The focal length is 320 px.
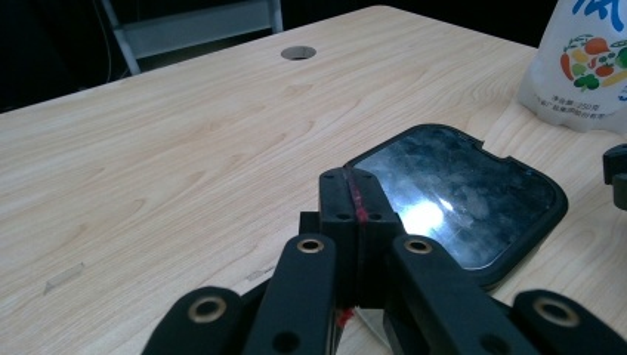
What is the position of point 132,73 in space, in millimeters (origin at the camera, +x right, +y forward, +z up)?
(-800, 1405, 461)

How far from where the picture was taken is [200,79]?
0.399m

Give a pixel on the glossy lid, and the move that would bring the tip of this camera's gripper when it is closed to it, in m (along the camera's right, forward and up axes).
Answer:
(457,200), offset (0.050, 0.018, -0.002)

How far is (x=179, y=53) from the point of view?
1511 millimetres

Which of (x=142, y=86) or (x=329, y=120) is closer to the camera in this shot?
(x=329, y=120)

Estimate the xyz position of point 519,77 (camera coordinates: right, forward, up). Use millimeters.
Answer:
(241, 373, 117)

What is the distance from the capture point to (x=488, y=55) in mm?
421

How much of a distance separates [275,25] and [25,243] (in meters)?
1.637

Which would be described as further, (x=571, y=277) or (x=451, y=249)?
(x=571, y=277)

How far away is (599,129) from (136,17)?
1.626m

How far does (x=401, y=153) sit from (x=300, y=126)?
175mm

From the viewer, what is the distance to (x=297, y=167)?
272mm

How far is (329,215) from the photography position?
0.268ft

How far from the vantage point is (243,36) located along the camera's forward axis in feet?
5.303

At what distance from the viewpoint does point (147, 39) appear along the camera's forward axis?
1396 millimetres

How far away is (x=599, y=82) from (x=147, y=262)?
373 millimetres

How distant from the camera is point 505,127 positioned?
0.303 m
